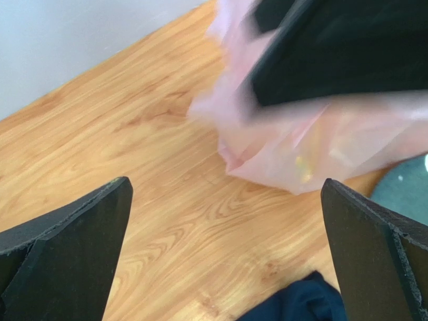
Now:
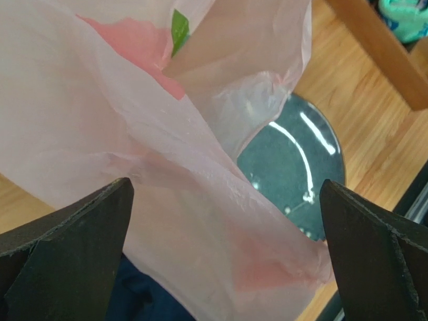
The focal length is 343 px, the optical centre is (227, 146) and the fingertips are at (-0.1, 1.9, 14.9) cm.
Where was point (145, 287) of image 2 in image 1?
[327, 311]
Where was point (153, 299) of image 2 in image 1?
out of view
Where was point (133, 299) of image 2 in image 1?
out of view
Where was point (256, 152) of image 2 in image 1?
out of view
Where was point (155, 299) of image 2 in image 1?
out of view
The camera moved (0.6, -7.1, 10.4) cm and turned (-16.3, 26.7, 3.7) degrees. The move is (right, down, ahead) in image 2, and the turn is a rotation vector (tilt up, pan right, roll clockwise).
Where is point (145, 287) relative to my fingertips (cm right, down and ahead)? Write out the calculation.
Match in image 1: (327, 311)
Lens distortion: small
With the camera's turn undone = (327, 311) rotated by (16.3, -26.7, -3.7) degrees = (168, 198)
Disparity in y = 198 − 287 = -89 px
Pixels from centre = 198 − 146 = 52 px
Depth = (focal length × move down − pixels from centre × move ahead) ÷ disparity = (343 × (-7.1) − 52 × 10.4) ÷ (-89) = (-2435.3 − 540.8) ÷ (-89) = -2976.1 ÷ (-89) = 33.4 cm
Right of the camera ≈ -8.1 cm
Down from the camera ≈ 13.9 cm
From the fingertips = (right, down, depth) − fingertips = (-8.1, 13.9, 33.4) − (-0.1, 1.9, 14.9) = (-8.0, 12.0, 18.5) cm
Would the fingertips close on that exact spot? no
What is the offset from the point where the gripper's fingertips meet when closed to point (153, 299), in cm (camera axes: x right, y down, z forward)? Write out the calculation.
Match in image 1: out of view, so can't triangulate
Depth ≈ 33.3 cm
Right of the camera = (x − centre x) × depth ÷ focal length = (153 − 227) × 33.3 ÷ 343 = -7.2 cm
Down from the camera = (y − centre y) × depth ÷ focal length = (299 − 146) × 33.3 ÷ 343 = 14.9 cm
From the fingertips = (right, down, depth) − fingertips = (-7.2, 14.9, 33.3) − (-0.1, 1.9, 14.9) = (-7.1, 13.0, 18.4) cm
Would the fingertips close on that exact spot? no
